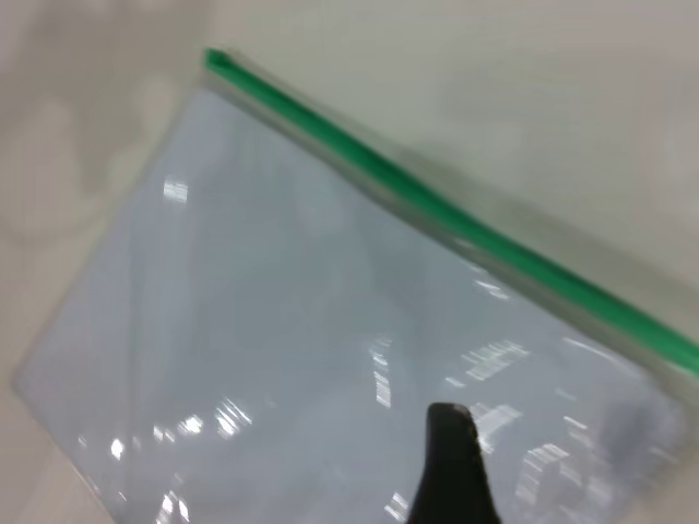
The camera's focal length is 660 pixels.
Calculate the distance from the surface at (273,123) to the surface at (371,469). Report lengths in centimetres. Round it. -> 18
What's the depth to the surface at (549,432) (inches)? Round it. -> 10
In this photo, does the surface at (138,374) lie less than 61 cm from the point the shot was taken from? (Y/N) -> Y.
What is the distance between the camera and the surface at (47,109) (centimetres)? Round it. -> 45
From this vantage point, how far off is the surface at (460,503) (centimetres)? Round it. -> 9
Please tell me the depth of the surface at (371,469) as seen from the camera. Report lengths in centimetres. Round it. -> 29
